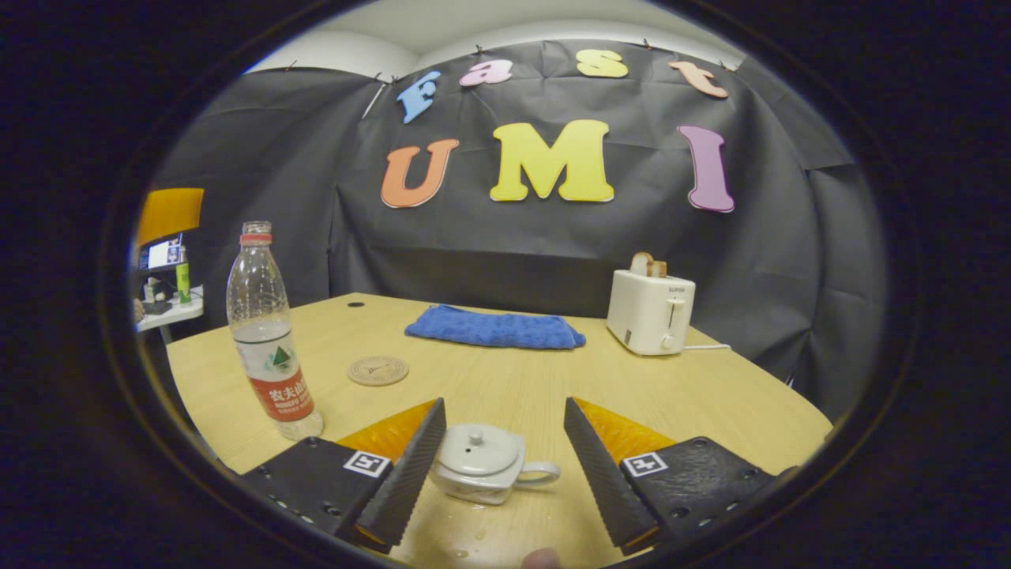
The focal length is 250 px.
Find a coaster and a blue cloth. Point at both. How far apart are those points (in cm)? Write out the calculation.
Coaster: at (377, 370), depth ≈ 30.9 cm
Blue cloth: at (507, 330), depth ≈ 49.5 cm
Offset across the image ≈ 19.1 cm
Depth offset = 49.5 - 30.9 = 18.6 cm
Distance = √(offset across the image² + depth offset²) = √(19.1² + 18.6²) = 26.7 cm
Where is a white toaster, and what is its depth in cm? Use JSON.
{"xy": [651, 299], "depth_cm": 39.5}
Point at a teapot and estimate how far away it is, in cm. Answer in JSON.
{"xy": [479, 465], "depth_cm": 10.7}
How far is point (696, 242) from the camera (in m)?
0.511
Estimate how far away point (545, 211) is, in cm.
64.7
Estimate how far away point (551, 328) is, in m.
0.519
